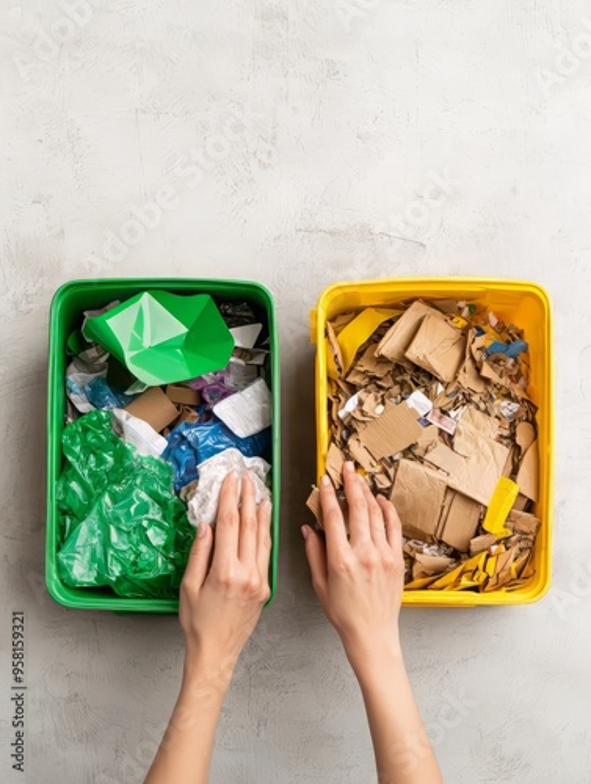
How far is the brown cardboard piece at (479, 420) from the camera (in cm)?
119.4
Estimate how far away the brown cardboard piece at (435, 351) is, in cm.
118.6
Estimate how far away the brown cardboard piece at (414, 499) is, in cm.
116.8
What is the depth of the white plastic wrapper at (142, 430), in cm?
117.6
